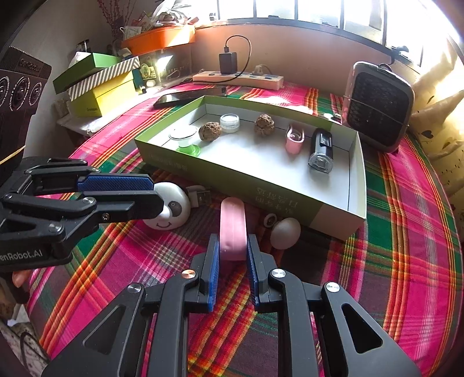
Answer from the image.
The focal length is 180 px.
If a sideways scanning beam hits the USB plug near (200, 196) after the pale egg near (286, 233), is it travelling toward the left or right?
left

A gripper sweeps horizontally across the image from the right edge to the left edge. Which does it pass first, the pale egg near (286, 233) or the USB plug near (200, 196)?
the pale egg

